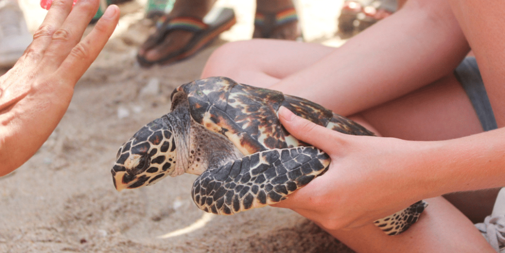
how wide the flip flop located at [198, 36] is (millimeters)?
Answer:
86 millimetres
